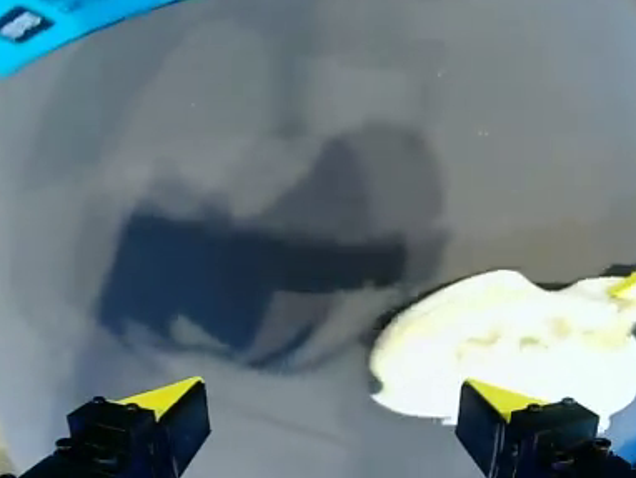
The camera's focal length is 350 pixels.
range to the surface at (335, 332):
11.1 inches
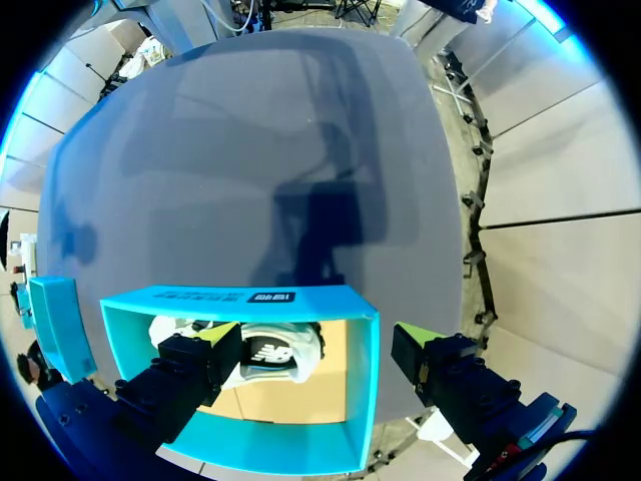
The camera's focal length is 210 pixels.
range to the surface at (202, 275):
12.5 inches
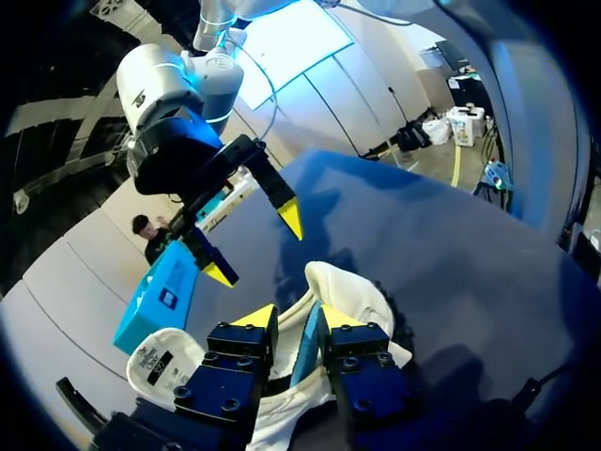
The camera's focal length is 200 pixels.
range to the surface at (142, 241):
78.4 inches
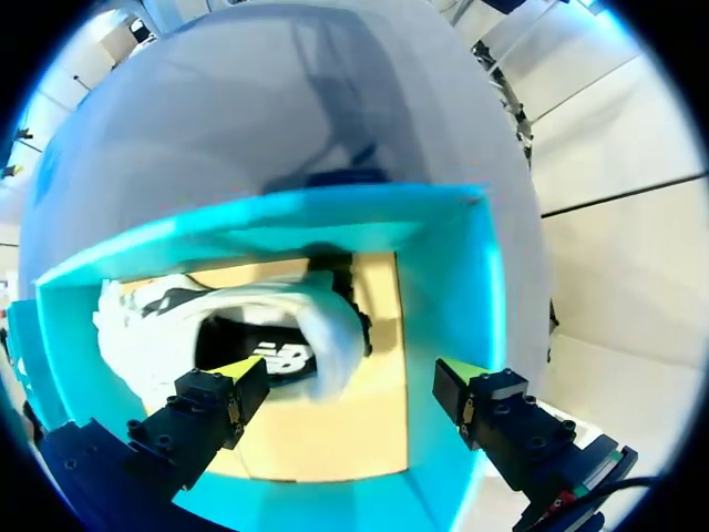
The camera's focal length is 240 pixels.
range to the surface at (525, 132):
41.1 inches
